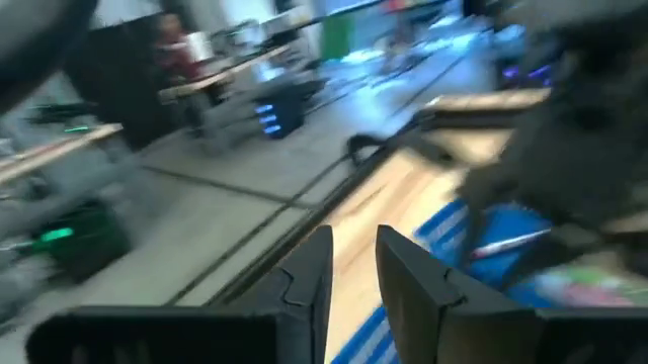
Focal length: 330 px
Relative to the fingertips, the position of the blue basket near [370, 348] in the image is lower.
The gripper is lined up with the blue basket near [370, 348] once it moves 2.6 centimetres to the right and 16.7 centimetres down.
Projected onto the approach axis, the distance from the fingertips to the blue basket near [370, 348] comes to 11.4 centimetres.
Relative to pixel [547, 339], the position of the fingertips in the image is higher.
